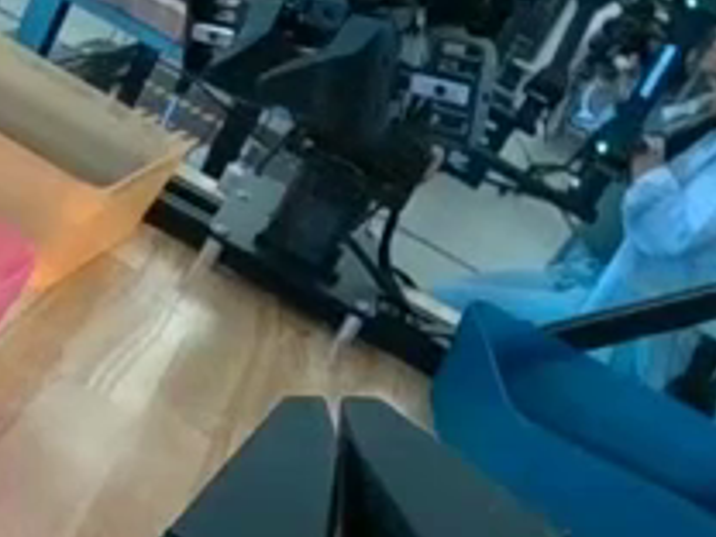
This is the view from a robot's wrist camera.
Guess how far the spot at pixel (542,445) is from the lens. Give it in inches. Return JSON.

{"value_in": 23.2}

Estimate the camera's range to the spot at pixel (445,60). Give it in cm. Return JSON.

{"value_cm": 70.0}

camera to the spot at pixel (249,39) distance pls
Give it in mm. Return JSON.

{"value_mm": 717}

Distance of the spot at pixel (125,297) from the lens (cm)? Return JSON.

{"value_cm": 64.3}

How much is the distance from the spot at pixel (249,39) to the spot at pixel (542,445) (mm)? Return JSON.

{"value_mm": 318}

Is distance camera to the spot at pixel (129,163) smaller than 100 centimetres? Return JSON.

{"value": true}

